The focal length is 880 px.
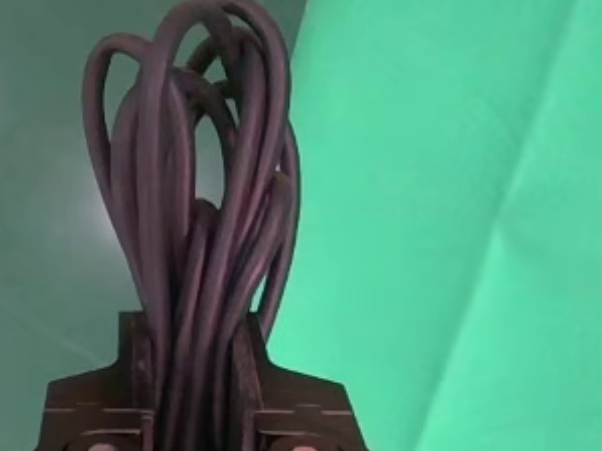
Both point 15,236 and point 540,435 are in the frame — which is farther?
point 15,236

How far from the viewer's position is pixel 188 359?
0.148 m

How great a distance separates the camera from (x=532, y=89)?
0.374 m

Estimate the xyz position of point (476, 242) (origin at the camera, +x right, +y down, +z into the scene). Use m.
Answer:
(0.072, 0.008, 0.390)

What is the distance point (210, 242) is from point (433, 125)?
255 millimetres

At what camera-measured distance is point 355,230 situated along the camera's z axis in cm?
41.4

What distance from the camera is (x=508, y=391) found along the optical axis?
389mm

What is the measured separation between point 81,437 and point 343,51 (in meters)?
0.309

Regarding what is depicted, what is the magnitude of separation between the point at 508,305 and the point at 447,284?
0.087ft

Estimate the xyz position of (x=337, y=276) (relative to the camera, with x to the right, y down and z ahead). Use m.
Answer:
(0.015, 0.025, 0.420)

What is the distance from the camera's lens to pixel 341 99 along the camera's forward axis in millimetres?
410

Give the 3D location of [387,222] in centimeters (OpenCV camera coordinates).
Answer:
(3.7, -0.1, 40.6)

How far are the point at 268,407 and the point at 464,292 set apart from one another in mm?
268

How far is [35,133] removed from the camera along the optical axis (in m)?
0.499

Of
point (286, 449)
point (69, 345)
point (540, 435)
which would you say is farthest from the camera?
point (69, 345)

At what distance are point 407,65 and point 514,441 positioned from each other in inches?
6.58

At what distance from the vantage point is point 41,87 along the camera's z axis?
494 millimetres

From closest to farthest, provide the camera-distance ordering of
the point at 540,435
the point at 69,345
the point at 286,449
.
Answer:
1. the point at 286,449
2. the point at 540,435
3. the point at 69,345

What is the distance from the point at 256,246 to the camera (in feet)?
0.496

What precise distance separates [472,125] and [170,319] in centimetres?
25.8

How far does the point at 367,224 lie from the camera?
41.1cm

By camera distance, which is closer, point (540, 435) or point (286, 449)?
point (286, 449)
